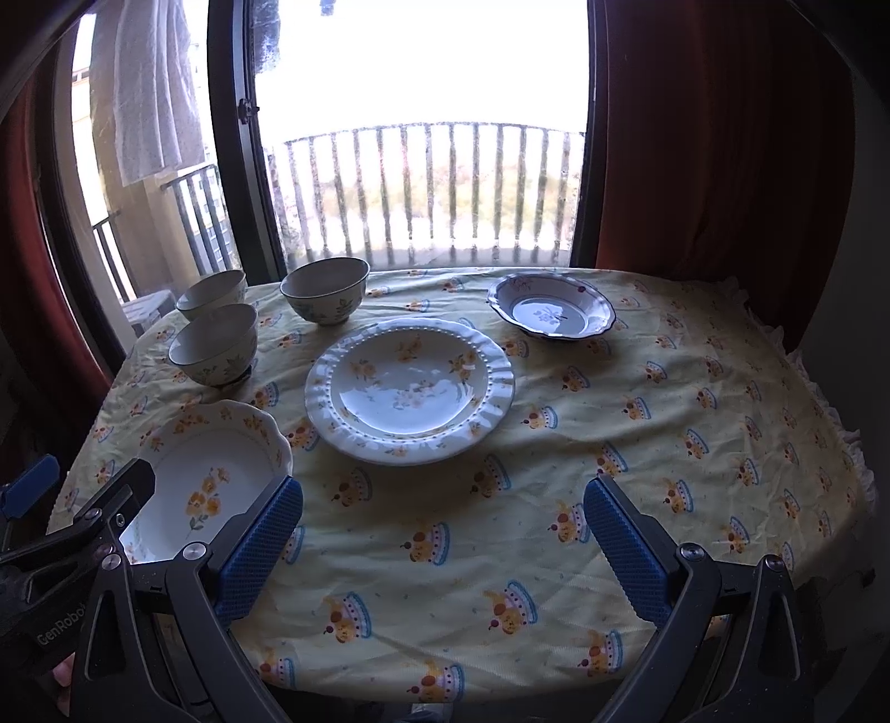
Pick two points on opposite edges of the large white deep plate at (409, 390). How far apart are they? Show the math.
Physical span ≈ 19.9 cm
Edges: (309, 416), (510, 366)
Apparent span = √((510 - 309)² + (416 - 366)²) = 207 px
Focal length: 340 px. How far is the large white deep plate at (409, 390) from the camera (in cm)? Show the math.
Depth = focal length × physical span / apparent span = 340 × 19.9 / 207 = 32.7 cm
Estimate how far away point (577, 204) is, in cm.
67.3
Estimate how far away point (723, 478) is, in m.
0.255
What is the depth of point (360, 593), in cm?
20.9
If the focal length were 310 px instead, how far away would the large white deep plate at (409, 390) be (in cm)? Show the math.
Depth = focal length × physical span / apparent span = 310 × 19.9 / 207 = 29.8 cm
